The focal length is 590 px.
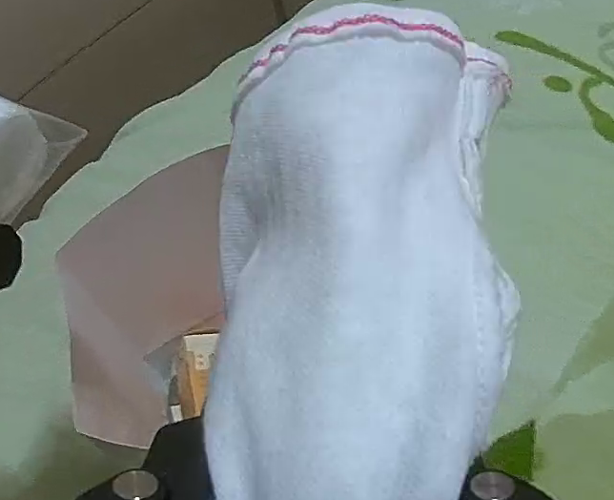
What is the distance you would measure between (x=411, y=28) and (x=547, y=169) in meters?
0.408

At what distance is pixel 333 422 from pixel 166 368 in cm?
33.1

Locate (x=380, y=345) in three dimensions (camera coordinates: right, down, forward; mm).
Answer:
(10, 13, 79)

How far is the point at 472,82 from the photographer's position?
107mm

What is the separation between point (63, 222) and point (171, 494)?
1.564ft

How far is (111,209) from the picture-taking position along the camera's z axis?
0.291 metres

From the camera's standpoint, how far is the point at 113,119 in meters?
1.198

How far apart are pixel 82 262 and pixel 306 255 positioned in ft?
0.780

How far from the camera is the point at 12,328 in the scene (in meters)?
0.443

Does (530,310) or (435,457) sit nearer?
(435,457)

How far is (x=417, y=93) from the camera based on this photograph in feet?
0.324

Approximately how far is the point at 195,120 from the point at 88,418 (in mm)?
378

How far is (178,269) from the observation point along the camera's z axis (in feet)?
1.141

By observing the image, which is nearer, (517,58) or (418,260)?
(418,260)

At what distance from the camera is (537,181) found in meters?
0.462

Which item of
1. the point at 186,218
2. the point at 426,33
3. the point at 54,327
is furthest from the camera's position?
the point at 54,327

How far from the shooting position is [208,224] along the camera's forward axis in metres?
0.335

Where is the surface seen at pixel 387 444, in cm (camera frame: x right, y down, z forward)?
(1.1, 2.6, 7.5)

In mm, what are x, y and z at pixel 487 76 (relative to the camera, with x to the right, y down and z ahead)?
(36, -34, 109)

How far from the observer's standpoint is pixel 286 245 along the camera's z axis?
92 millimetres

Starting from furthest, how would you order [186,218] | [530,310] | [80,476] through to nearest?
[530,310] → [80,476] → [186,218]

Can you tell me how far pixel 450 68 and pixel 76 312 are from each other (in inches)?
9.06

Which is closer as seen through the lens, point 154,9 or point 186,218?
point 186,218
